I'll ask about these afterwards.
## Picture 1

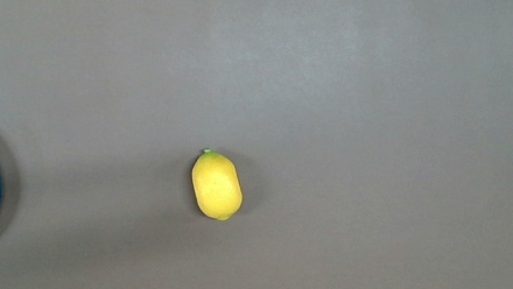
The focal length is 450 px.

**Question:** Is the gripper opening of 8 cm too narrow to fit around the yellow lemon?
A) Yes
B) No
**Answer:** B) No

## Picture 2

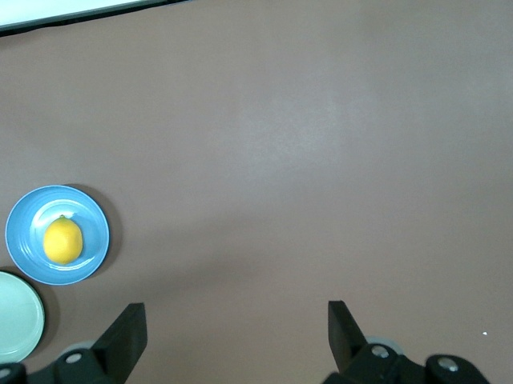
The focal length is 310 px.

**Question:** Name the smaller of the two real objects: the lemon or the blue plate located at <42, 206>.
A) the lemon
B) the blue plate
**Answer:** A) the lemon

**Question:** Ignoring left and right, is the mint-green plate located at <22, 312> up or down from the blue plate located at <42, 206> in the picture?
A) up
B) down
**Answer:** B) down

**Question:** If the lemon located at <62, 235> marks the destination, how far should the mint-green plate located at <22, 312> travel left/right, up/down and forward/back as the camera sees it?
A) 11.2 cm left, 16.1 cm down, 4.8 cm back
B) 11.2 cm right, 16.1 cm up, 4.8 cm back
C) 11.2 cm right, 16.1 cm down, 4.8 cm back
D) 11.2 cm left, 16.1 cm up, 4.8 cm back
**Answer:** B) 11.2 cm right, 16.1 cm up, 4.8 cm back

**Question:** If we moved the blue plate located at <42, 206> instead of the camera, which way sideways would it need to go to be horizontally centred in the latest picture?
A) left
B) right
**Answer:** B) right

